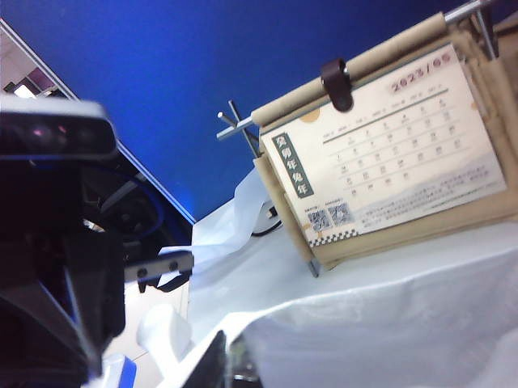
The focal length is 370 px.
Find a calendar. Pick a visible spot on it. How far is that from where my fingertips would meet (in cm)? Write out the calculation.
Where the fingertips would meet: pixel (229, 335), depth ≈ 9.6 cm
Calendar: pixel (409, 155), depth ≈ 27.7 cm
Ahead = object depth - fingertip depth = 27.7 - 9.6 = 18.1 cm
Right of the fingertips ≈ 11.8 cm
Down from the fingertips ≈ -6.5 cm
Straight-line distance = √(ahead² + right² + down²) = √(18.1² + 11.8² + (-6.5)²) = 22.6 cm
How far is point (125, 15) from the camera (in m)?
0.43
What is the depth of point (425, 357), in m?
0.21
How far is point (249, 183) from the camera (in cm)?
48.8
